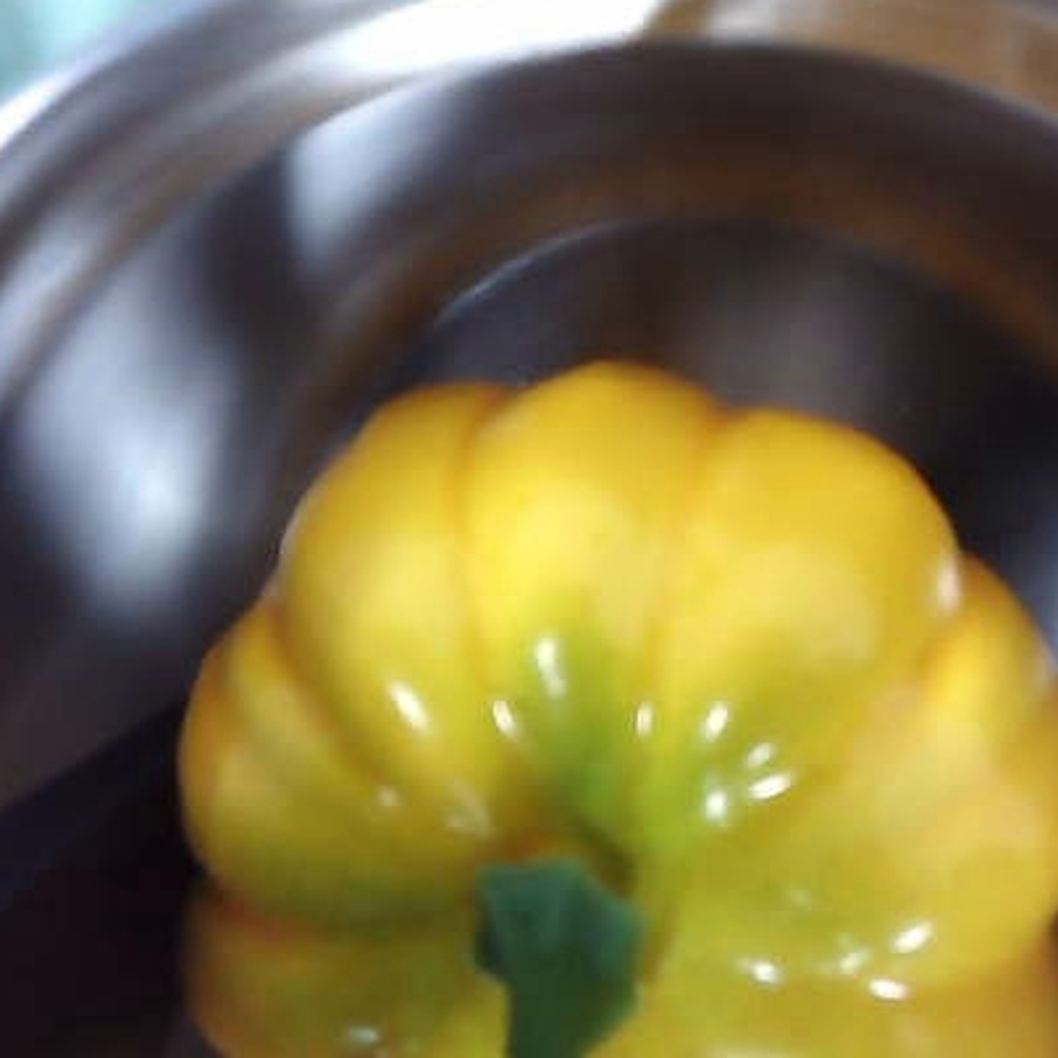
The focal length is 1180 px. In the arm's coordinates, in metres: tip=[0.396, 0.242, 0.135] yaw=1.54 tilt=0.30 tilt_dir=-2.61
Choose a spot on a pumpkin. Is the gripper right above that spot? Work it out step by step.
Pumpkin: at (641, 691)
Where the gripper would land: (631, 708)
Offset right in the picture ≈ 0.007 m
Offset up in the picture ≈ 0.016 m
Picture right, in the arm's axes = (cos(yaw), sin(yaw)) = (cos(1.54), sin(1.54)) = (0.031, 1.000)
Picture up, in the arm's axes = (-sin(yaw), cos(yaw)) = (-1.000, 0.031)
Move = offset right * picture right + offset up * picture up = 0.007 * (0.031, 1.000) + 0.016 * (-1.000, 0.031) = (-0.016, 0.007) m
Target = tip + move = (0.396, 0.242) + (-0.016, 0.007) = (0.380, 0.249) m
Distance to move = sqrt((-0.016)^2 + 0.007^2) = 0.017 m
Lined up (within 0.02 m)? 0.017 < 0.02, so yes
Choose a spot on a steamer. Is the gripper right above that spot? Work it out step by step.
Steamer: at (628, 116)
Where the gripper would land: (631, 708)
Offset right in the picture ≈ -0.003 m
Offset up in the picture ≈ 0.062 m
Picture right, in the arm's axes = (cos(yaw), sin(yaw)) = (cos(1.54), sin(1.54)) = (0.031, 1.000)
Picture up, in the arm's axes = (-sin(yaw), cos(yaw)) = (-1.000, 0.031)
Move = offset right * picture right + offset up * picture up = -0.003 * (0.031, 1.000) + 0.062 * (-1.000, 0.031) = (-0.062, -0.001) m
Target = tip + move = (0.396, 0.242) + (-0.062, -0.001) = (0.334, 0.241) m
Distance to move = sqrt((-0.062)^2 + (-0.001)^2) = 0.062 m
Lined up (within 0.02 m)? 0.062 >= 0.02, so no
